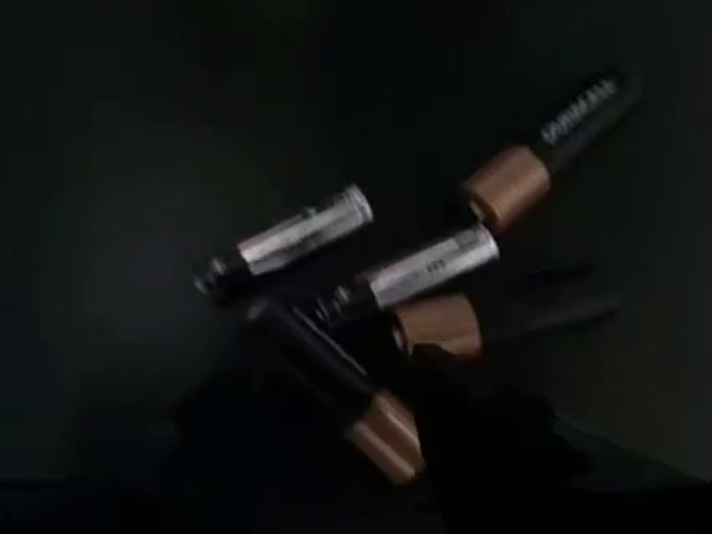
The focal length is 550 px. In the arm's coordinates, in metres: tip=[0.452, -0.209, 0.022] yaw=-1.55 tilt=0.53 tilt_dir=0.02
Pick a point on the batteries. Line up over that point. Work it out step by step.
Batteries: pixel (440, 324)
Spot straight below the gripper: (332, 363)
Gap right in the picture ≈ 0.024 m
Gap up in the picture ≈ 0.008 m
Picture right, in the arm's axes = (cos(yaw), sin(yaw)) = (cos(-1.55), sin(-1.55)) = (0.021, -1.000)
Picture up, in the arm's axes = (-sin(yaw), cos(yaw)) = (1.000, 0.021)
Move = gap right × picture right + gap up × picture up = 0.024 × (0.021, -1.000) + 0.008 × (1.000, 0.021) = (0.009, -0.024) m
Target = tip + move = (0.452, -0.209) + (0.009, -0.024) = (0.461, -0.233) m
Length of the move = √(0.009² + (-0.024)²) = 0.026 m
Lined up to begin with (within 0.02 m)? 0.026 ≥ 0.02, so no
